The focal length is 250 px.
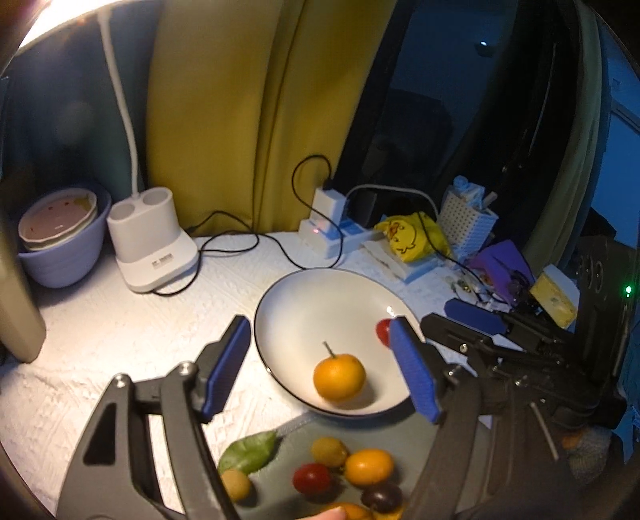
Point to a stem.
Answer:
(329, 349)

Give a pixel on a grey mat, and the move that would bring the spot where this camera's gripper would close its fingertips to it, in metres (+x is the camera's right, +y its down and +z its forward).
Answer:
(288, 452), offset (-0.022, 0.113, 0.013)

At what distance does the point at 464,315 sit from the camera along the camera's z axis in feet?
0.591

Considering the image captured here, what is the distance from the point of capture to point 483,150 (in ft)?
2.189

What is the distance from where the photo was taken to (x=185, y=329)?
0.683 ft

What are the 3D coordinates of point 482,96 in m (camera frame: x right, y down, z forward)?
(0.492, -0.485, 0.484)

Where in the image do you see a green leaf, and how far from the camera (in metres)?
(248,452), 0.132 metres

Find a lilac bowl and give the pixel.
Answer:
(60,248)

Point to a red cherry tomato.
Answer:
(383, 331)

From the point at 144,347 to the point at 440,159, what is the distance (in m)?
0.723

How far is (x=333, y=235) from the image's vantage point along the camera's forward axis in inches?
14.30

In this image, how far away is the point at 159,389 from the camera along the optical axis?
0.062m

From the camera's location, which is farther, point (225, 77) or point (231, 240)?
point (231, 240)

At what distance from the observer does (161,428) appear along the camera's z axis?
12.6 cm

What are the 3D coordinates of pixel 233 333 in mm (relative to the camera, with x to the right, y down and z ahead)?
(-35, 31, 94)

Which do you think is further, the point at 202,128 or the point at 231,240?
the point at 231,240

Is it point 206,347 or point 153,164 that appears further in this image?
point 153,164

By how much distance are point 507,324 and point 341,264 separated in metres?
0.241

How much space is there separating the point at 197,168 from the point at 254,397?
261mm

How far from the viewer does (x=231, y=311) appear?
24.4 cm

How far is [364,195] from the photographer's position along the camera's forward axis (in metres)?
0.385

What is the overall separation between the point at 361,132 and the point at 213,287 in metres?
0.341
